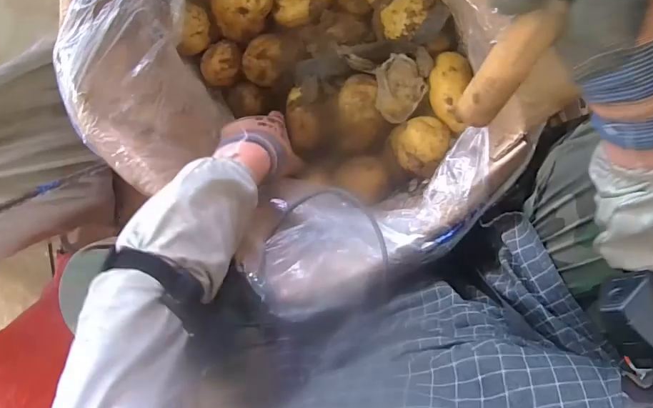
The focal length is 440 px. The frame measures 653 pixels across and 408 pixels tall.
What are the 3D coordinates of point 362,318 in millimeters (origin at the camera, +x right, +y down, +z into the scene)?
(33, 108, 407)

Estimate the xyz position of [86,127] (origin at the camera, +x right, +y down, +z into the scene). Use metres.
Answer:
(-0.260, -0.075, 0.420)

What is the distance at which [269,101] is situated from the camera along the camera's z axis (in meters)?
0.61

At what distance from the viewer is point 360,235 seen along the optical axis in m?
0.42

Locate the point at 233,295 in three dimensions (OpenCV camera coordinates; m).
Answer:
(-0.097, 0.096, 0.445)

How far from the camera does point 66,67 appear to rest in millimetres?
408

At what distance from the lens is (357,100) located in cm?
56.2

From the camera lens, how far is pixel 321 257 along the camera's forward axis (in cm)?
40.9

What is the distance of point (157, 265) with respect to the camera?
314 millimetres

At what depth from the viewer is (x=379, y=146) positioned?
1.873 feet

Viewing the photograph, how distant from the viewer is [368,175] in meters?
0.55

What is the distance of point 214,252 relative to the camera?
35.3 cm
